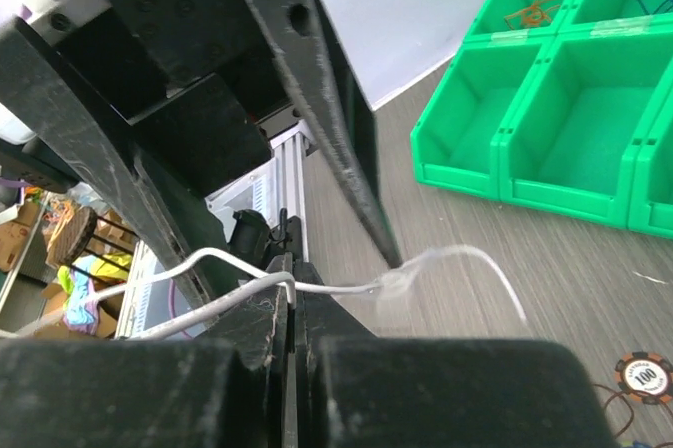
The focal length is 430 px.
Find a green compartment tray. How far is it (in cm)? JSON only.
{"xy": [571, 142], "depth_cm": 47.3}
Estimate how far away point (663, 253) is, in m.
0.372
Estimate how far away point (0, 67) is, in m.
0.126
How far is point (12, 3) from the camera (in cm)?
63.0
